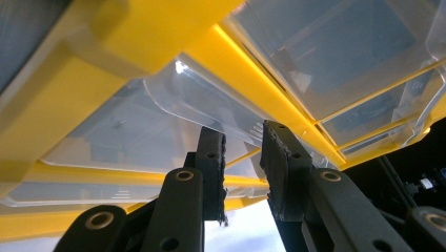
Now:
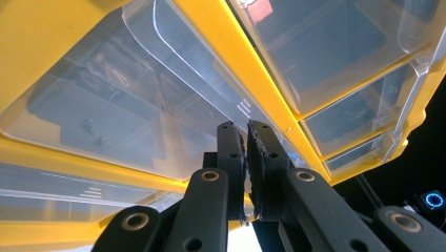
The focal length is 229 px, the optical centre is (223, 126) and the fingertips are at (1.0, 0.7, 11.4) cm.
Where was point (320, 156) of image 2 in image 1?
[335, 147]
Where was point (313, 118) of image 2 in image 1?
[329, 120]
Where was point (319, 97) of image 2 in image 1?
[335, 104]
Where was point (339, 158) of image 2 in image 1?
[356, 146]
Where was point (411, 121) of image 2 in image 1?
[435, 115]
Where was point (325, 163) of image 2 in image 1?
[341, 151]
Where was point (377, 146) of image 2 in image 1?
[396, 132]
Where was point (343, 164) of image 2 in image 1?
[359, 148]
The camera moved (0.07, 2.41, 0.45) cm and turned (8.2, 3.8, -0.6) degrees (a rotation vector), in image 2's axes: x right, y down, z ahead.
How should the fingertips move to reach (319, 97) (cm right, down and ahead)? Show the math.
In image 1: (335, 104)
Lens distortion: small
With the camera's turn undone = (335, 104) rotated by (-8.2, -3.8, 0.6) degrees = (316, 138)
Parallax in y = 138 − 97 = 41 px
Pixels from centre = 138 − 126 = 12 px
Depth = (focal length × move down − pixels from centre × move ahead) ÷ parallax = (229 × 2.41 − 12 × 0.45) ÷ 41 = (551.89 − 5.4) ÷ 41 = 546.49 ÷ 41 = 13.3 cm
Right of the camera = (x − centre x) × depth ÷ focal length = (319 − 223) × 13.3 ÷ 229 = 5.6 cm
Down from the camera = (y − centre y) × depth ÷ focal length = (97 − 126) × 13.3 ÷ 229 = -1.7 cm
Offset = (right, down, depth) − fingertips = (5.6, -1.7, 13.3) − (1.0, 0.7, 11.4) = (4.6, -2.4, 1.9) cm
Is that point where the fingertips would close? no
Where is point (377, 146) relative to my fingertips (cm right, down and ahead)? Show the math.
In image 1: (396, 132)
Lens distortion: small
With the camera's turn undone = (396, 132) rotated by (-8.2, -3.8, 0.6) degrees = (375, 166)
Parallax in y = 166 − 146 = 20 px
Pixels from centre = 166 − 126 = 40 px
Depth = (focal length × move down − pixels from centre × move ahead) ÷ parallax = (229 × 2.41 − 40 × 0.45) ÷ 20 = (551.89 − 18) ÷ 20 = 533.89 ÷ 20 = 26.7 cm
Right of the camera ≈ 18.1 cm
Down from the camera ≈ 2.4 cm
Offset = (right, down, depth) − fingertips = (18.1, 2.4, 26.7) − (1.0, 0.7, 11.4) = (17.1, 1.7, 15.3) cm
Is that point where the fingertips would close? no
